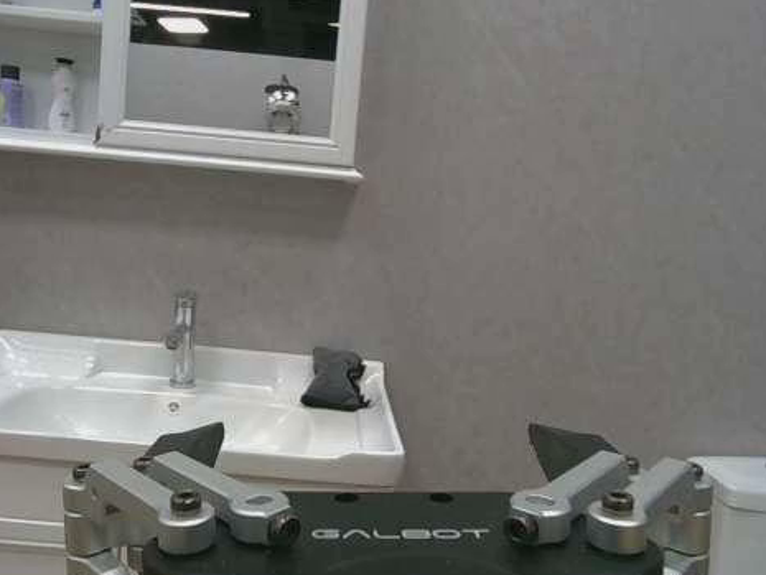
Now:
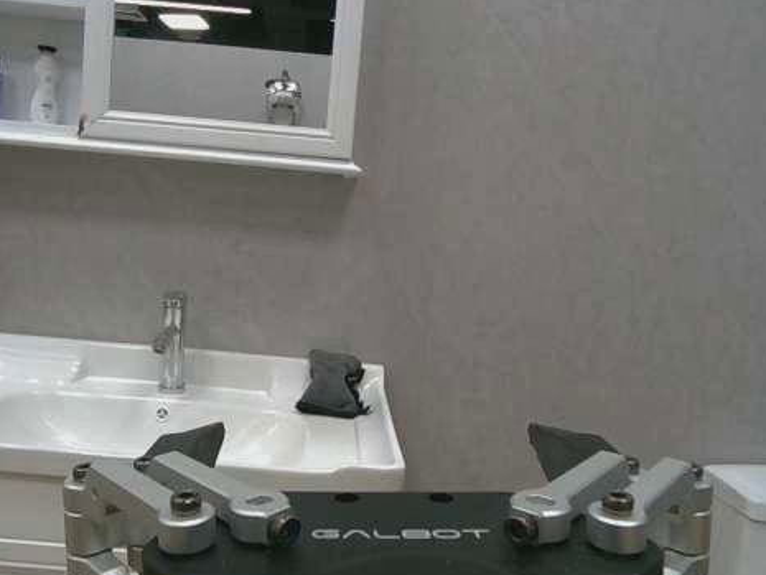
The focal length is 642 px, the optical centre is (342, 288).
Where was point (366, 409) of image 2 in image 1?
[367, 402]
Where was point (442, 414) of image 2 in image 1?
[439, 408]
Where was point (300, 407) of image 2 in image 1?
[304, 401]
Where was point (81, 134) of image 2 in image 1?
[98, 142]
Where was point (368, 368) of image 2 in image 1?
[368, 364]
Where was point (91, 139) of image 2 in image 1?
[107, 147]
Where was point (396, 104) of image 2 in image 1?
[395, 114]
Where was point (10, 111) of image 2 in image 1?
[30, 120]
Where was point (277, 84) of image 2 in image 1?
[277, 93]
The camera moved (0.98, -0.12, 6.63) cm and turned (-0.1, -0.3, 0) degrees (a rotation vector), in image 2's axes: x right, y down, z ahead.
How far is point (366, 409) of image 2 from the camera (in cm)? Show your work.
Same point in image 1: (367, 402)
Lens distortion: small
With the camera's turn undone = (367, 402) rotated by (0.1, 0.3, 0) degrees = (370, 401)
Parallax in y = 401 − 409 = -8 px, too small to triangulate
Depth by eye ≈ 111.6 cm
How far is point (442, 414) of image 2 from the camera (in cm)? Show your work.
Same point in image 1: (439, 408)
Lens distortion: small
With the camera's turn undone = (439, 408) rotated by (0.1, 0.3, 0) degrees = (442, 407)
Parallax in y = 407 − 414 = -7 px, too small to triangulate
Depth by eye ≈ 129.0 cm
